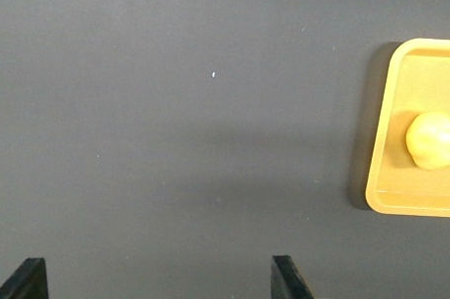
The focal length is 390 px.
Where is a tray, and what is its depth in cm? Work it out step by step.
Pixel: (435, 75)
Opposite edges: (431, 214), (441, 39)
Apparent span = sqrt((441 - 431)^2 + (214 - 39)^2) = 175 px
Actual span: about 26.8 cm
Depth = focal length * actual span / apparent span = 390 * 26.8 / 175 = 59.7 cm
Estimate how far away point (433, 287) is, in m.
0.655
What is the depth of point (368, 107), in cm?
57.7
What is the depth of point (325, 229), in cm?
63.0
